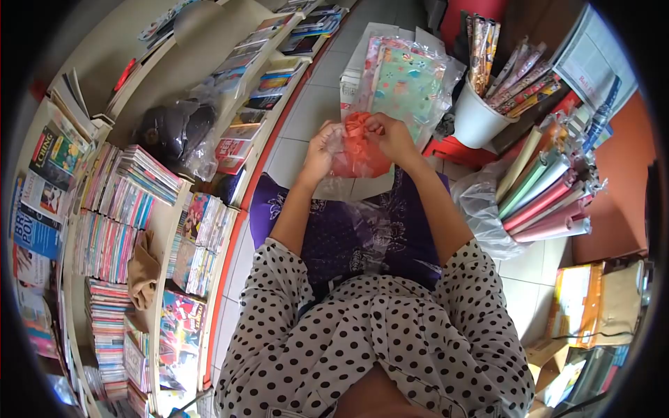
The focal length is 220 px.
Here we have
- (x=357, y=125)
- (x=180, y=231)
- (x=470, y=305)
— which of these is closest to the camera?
(x=470, y=305)

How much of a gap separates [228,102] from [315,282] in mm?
564

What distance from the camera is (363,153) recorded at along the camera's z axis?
37.9 cm

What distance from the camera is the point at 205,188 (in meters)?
0.778

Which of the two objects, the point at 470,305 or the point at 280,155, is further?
the point at 280,155

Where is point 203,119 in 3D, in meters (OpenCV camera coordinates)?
(-0.355, -0.257, 0.466)

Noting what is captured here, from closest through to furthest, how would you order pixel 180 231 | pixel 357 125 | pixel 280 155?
pixel 357 125 → pixel 180 231 → pixel 280 155

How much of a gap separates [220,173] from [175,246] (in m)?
0.345

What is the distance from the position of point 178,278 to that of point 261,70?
1.054 metres

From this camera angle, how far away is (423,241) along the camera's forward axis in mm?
447

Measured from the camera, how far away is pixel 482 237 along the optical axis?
1.854ft

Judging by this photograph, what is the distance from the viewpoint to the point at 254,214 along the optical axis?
1.491ft

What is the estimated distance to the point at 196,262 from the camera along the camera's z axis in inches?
23.94

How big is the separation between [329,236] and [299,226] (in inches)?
4.21

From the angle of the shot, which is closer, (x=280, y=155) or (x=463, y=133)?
(x=463, y=133)

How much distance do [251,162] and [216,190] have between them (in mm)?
181

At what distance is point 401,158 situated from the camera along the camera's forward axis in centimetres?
34.3

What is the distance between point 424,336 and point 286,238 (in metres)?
0.271

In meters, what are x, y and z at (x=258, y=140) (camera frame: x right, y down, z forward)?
(-0.309, -0.300, 0.812)

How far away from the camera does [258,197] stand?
1.509 ft

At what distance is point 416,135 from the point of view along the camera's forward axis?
696 mm

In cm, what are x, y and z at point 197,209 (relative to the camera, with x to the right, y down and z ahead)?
(-47.3, -1.5, 63.9)
